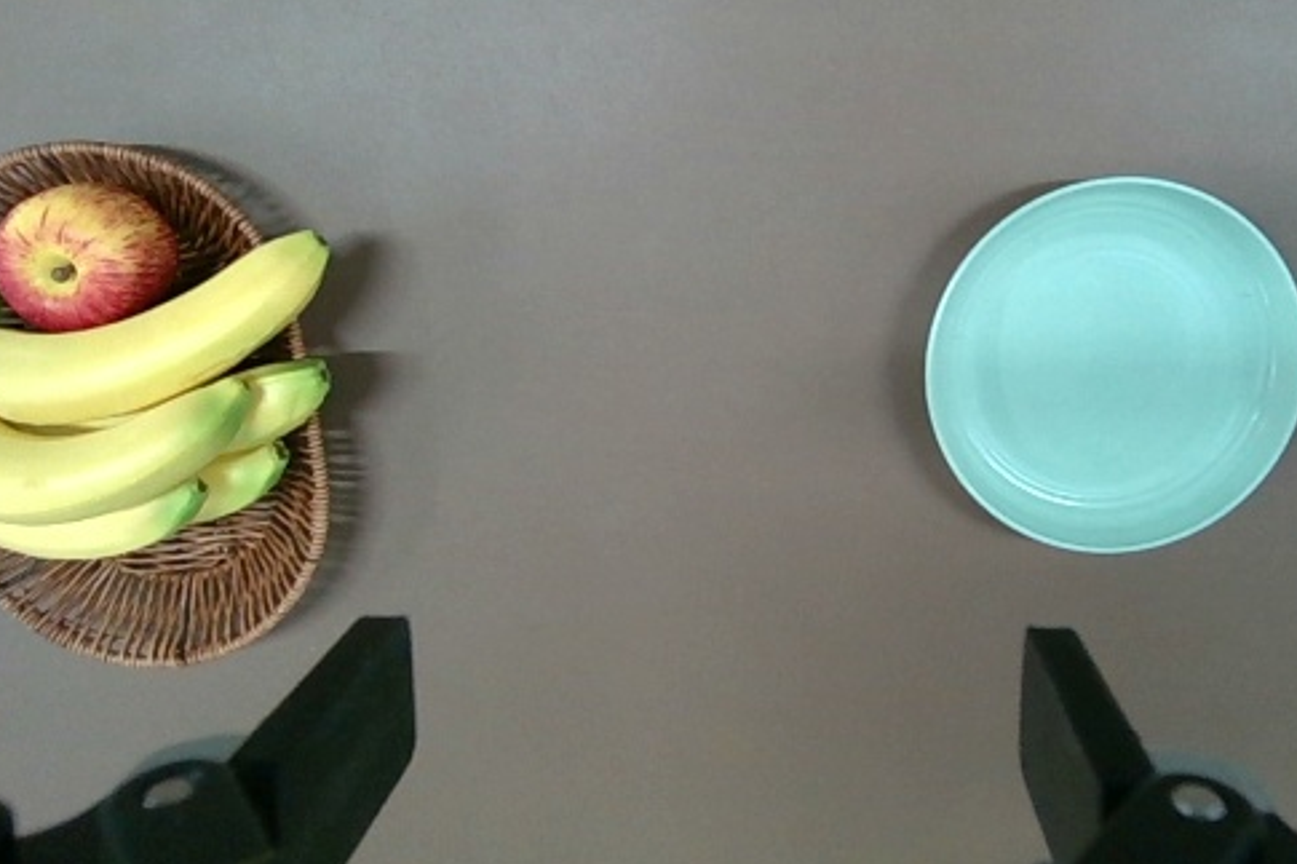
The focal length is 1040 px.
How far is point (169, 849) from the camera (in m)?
0.09
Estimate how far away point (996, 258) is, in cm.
53.8
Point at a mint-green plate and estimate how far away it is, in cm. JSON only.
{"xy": [1116, 362], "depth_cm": 55.2}
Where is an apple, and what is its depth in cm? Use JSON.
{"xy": [84, 255], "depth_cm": 47.4}
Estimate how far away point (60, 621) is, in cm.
54.7
